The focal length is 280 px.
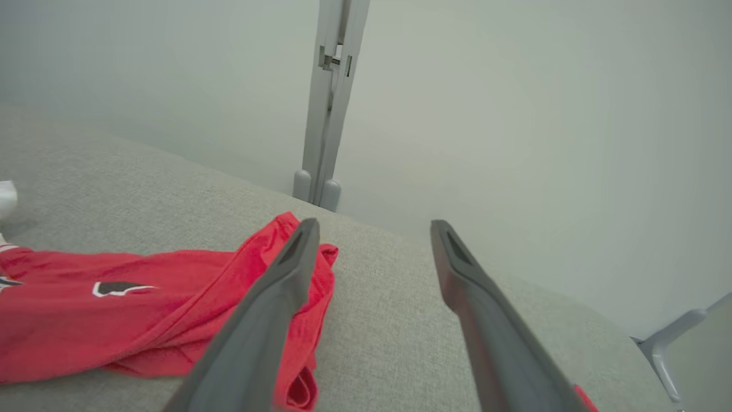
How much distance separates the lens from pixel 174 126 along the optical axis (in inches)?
26.42

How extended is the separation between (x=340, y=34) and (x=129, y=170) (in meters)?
0.387

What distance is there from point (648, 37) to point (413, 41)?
0.351 meters

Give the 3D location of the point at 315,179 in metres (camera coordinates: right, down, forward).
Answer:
(-0.114, -0.056, 0.667)

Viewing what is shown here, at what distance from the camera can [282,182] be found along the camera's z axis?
0.690 metres

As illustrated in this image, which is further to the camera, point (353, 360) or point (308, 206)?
point (308, 206)

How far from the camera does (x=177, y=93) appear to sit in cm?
62.1

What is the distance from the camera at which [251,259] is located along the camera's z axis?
0.215m

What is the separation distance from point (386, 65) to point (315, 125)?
0.618 feet

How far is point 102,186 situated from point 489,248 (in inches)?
27.17

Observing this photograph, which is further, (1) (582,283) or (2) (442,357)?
(1) (582,283)

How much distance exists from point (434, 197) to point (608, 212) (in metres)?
0.342

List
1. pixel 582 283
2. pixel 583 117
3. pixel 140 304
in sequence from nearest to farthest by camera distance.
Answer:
pixel 140 304 < pixel 583 117 < pixel 582 283

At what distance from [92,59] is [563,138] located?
1.015 metres

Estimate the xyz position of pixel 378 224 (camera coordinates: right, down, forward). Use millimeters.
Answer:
(34, 51, 695)

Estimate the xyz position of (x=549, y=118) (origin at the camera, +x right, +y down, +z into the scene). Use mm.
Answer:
(322, -148, 486)

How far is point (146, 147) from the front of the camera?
15.21 inches

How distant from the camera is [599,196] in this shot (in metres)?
0.538

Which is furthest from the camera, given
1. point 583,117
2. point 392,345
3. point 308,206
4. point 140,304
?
point 583,117

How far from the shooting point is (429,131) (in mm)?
545

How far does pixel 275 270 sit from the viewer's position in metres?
0.083

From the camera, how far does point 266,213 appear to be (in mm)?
332

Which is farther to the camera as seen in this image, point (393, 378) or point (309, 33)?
point (309, 33)
